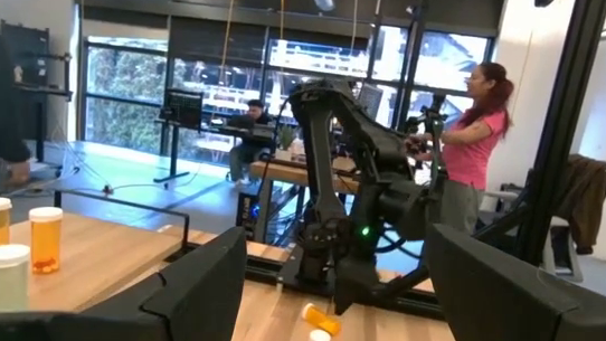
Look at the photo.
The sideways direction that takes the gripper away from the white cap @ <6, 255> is right.
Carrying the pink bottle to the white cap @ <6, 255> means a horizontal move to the left in the frame.
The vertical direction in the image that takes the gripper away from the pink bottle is up.
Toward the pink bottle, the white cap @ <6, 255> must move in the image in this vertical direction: down.
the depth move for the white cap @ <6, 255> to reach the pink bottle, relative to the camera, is farther
